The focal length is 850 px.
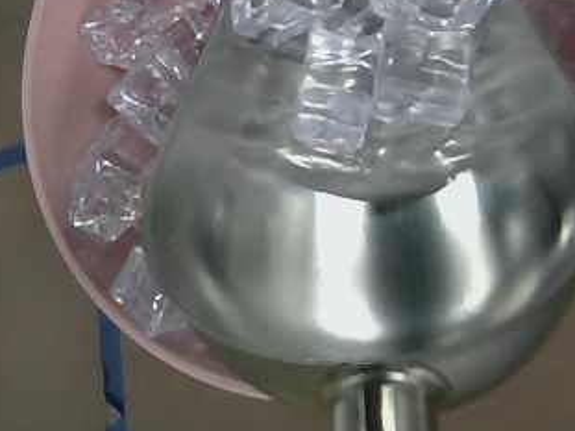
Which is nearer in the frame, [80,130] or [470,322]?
[470,322]

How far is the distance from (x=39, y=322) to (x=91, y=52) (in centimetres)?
13.7

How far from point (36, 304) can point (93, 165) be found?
0.380 feet

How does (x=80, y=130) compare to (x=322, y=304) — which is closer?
(x=322, y=304)

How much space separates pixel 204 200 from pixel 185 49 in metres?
0.143

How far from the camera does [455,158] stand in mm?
158

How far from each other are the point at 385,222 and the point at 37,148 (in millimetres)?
173

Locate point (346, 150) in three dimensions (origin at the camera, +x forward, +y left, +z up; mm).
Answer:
(161, -11, 12)

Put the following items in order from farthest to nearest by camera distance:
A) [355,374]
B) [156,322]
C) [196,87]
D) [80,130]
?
[80,130] → [156,322] → [196,87] → [355,374]

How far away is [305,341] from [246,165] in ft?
0.116

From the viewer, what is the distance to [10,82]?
0.423 metres

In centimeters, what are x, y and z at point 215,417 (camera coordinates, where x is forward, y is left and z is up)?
(34.6, 2.8, -7.9)

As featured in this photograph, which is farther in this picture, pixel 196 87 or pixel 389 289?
pixel 196 87

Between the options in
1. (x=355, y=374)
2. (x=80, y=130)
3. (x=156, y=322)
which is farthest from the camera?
(x=80, y=130)

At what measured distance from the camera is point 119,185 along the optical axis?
0.295 meters

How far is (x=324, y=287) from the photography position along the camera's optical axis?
0.156 m

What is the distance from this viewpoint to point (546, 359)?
301mm

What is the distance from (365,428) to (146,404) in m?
0.230

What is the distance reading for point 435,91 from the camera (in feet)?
0.543

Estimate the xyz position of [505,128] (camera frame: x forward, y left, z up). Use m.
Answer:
(0.161, -0.042, 0.017)

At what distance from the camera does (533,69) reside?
16.7cm

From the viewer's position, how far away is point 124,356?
0.368 m

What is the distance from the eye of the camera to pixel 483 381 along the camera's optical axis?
6.19 inches
